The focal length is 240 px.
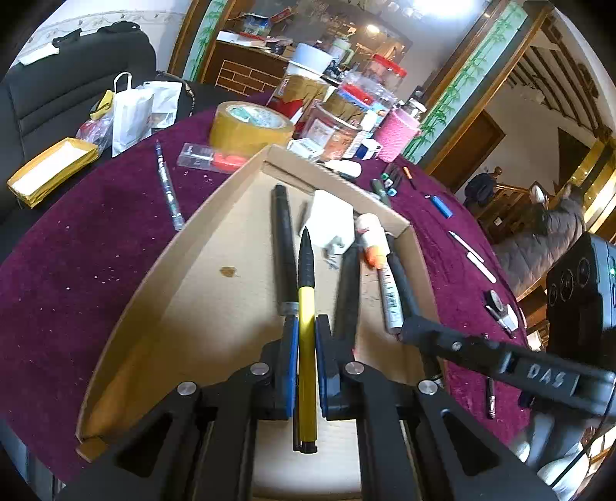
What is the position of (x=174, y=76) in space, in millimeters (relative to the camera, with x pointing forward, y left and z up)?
(834, 707, 978)

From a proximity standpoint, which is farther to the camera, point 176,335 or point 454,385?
point 454,385

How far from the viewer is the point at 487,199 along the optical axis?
2.509 metres

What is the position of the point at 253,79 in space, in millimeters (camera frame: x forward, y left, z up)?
(972, 283, 962)

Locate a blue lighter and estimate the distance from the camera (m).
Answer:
(441,205), 0.539 m

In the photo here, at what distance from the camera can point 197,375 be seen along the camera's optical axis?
4.36 inches

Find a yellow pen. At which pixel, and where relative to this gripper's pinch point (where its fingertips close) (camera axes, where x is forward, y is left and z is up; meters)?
[307,347], offset (-0.024, 0.000, -0.006)

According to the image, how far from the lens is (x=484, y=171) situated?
3.770 metres

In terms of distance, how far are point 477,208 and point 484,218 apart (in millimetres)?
251

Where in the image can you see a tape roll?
(250, 123)

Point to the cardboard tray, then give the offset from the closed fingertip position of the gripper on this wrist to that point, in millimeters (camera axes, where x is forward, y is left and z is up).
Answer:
(153, 278), offset (-28, 77, 25)

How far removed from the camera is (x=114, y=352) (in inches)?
2.90

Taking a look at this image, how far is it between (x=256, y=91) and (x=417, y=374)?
1.367 m

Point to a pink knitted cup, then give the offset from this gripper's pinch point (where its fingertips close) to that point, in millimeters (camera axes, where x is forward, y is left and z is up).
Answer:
(396,133), offset (350, -216, 337)

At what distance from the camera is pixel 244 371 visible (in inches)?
2.94

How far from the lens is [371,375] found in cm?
7.0

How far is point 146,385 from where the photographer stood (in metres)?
0.092

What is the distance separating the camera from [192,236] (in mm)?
139

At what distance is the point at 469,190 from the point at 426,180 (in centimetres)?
290.9

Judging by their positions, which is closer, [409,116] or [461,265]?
[461,265]

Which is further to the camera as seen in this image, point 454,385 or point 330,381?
point 454,385

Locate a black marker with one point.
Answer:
(283, 246)

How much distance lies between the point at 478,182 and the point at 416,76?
2.345 metres
